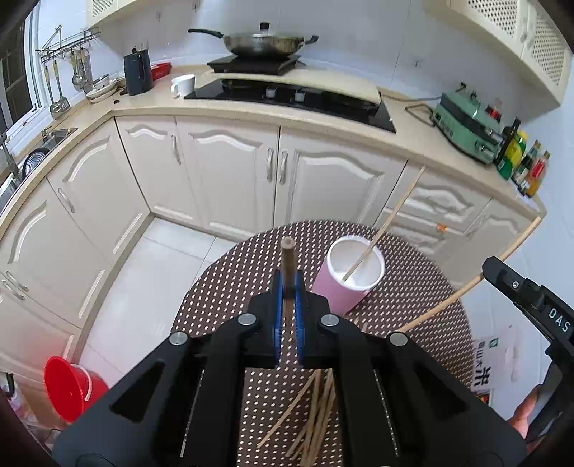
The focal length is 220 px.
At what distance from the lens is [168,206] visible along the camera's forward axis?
3.562 ft

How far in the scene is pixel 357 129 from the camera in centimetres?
57.1

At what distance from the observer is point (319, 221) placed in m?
0.450

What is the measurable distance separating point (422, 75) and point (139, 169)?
4.861 ft

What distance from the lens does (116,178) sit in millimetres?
824

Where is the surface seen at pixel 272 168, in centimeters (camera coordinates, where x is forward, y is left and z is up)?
(74.1, 5.6, 18.2)

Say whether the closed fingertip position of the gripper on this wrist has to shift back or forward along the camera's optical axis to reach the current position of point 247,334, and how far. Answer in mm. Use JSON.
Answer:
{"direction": "back", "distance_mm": 63}

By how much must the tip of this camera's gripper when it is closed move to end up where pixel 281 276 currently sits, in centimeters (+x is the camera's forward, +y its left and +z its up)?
(-1.4, 0.4, 0.6)

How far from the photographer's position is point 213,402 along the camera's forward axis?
0.037m

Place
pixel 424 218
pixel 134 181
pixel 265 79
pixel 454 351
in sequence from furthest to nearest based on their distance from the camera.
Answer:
pixel 134 181, pixel 424 218, pixel 265 79, pixel 454 351

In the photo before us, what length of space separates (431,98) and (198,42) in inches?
50.74

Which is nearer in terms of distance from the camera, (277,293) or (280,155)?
(277,293)

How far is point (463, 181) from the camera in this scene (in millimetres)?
555

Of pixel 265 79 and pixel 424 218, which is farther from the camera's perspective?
pixel 424 218

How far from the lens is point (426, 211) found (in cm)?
69.3

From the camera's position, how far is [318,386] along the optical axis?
24.7cm

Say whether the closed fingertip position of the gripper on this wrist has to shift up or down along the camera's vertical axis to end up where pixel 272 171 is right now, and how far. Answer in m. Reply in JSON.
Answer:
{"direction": "up", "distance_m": 0.210}

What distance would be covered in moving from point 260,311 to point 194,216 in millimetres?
1129

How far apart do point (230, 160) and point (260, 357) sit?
30.33 inches

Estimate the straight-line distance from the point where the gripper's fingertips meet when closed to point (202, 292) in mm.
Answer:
255

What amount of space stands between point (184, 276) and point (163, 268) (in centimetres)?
13.8

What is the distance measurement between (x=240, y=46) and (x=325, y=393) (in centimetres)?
96.0

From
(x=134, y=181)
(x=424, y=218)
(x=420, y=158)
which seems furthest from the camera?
(x=134, y=181)

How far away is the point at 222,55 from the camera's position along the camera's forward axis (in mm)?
935

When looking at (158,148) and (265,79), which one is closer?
(265,79)

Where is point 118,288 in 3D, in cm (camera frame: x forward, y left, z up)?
(92.0, 93.8, -36.5)

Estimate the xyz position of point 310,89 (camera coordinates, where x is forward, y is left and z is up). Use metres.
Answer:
(0.674, -0.075, 0.460)
